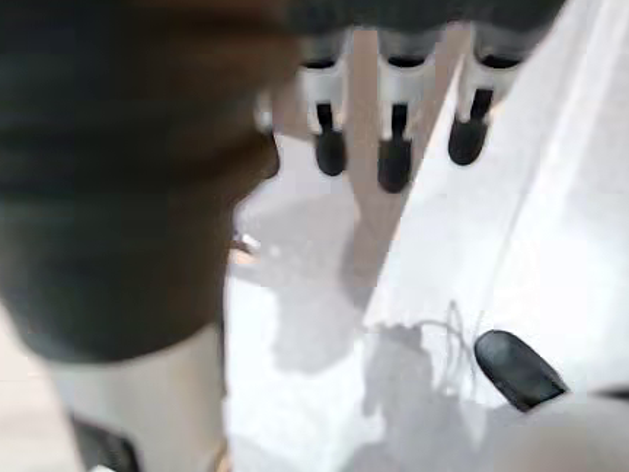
What's the depth to the spot at pixel [354, 458]?
Answer: 25.0 in.
Is the spot at pixel [123, 411] more remote from the camera than the spot at pixel [321, 207]?
Answer: Nope.
What's the depth of the spot at pixel [447, 426] in this frame?
Answer: 23.8 in.
Depth to the spot at pixel [188, 281], please.
Answer: 2.9 in.
In this picture, how far from the camera is the spot at pixel [82, 197]?
Answer: 2.4 in.
Camera distance of the spot at pixel [123, 376]?
Answer: 3.0 in.
